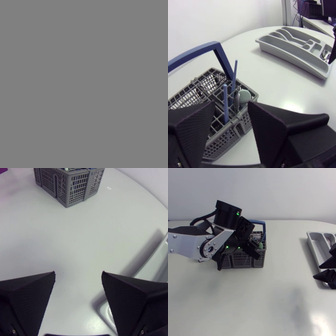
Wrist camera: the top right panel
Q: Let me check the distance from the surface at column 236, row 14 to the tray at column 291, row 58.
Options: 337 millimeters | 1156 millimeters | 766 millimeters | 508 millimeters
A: 508 millimeters
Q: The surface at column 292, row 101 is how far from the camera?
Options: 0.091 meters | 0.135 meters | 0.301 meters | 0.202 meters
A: 0.301 meters
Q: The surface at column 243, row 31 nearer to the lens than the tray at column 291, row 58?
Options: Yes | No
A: No
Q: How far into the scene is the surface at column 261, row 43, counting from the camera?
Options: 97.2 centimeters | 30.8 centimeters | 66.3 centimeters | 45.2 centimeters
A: 45.2 centimeters
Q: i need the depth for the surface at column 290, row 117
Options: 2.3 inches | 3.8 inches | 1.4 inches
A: 2.3 inches
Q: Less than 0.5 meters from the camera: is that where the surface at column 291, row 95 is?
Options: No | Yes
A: Yes
